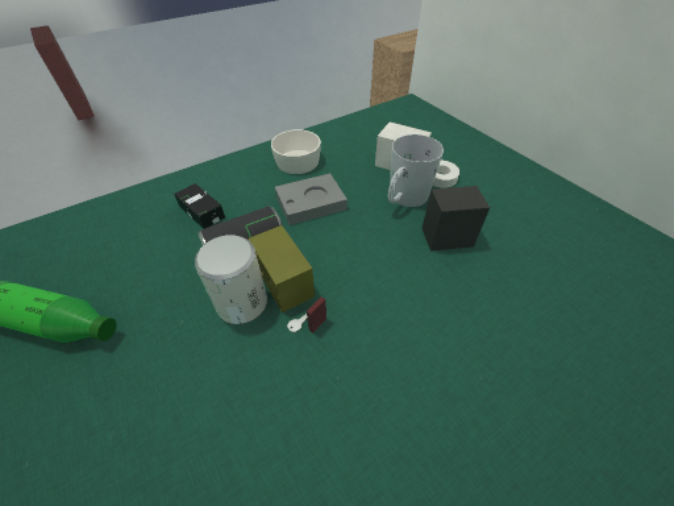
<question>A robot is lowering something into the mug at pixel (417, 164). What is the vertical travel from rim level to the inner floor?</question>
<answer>10 cm</answer>
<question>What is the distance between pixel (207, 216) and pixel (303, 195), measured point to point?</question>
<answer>17 cm</answer>
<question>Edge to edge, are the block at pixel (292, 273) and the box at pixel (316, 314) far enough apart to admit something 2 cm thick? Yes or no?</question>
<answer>yes</answer>
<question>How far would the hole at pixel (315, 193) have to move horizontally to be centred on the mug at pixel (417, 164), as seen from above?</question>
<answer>18 cm</answer>
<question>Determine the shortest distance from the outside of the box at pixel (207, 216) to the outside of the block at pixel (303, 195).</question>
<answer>10 cm</answer>
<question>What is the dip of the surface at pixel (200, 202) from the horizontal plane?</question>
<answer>0 degrees</answer>
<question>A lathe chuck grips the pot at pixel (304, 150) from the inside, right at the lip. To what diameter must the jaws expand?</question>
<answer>10 cm</answer>
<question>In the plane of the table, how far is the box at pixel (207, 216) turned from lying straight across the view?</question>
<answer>45 degrees</answer>
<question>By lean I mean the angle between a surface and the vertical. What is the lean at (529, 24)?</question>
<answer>0 degrees</answer>
